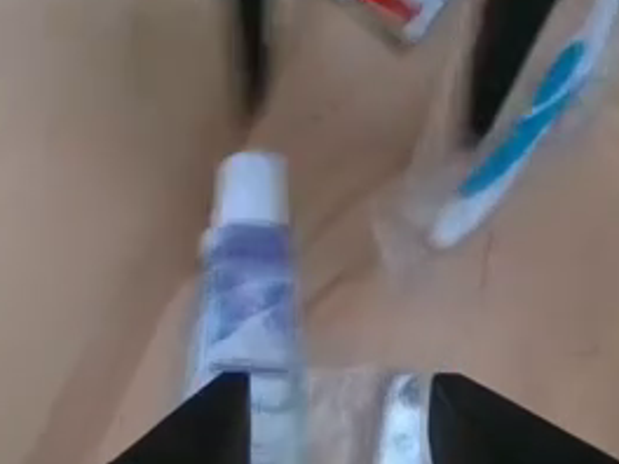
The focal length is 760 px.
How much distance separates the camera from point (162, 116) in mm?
212

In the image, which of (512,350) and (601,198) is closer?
(512,350)

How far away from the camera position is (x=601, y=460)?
0.076 m

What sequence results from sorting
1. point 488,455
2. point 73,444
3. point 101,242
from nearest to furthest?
1. point 488,455
2. point 73,444
3. point 101,242

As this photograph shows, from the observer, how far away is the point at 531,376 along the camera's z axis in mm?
208

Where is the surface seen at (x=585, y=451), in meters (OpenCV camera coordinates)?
(0.028, 0.023, 0.078)

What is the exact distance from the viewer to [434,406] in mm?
101

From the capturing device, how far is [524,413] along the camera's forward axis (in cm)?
9.0

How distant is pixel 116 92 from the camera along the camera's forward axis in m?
0.212

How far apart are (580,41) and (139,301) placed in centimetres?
15.9

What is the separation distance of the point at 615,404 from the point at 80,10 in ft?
0.615

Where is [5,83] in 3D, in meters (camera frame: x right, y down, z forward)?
(-0.082, -0.040, 0.204)

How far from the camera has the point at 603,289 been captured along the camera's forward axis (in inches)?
8.86

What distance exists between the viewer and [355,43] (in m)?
0.238

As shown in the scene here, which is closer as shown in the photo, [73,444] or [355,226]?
[73,444]

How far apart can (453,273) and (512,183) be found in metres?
0.037

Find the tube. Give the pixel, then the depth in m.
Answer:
(249, 310), 0.175 m

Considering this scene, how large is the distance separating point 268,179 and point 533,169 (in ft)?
0.296
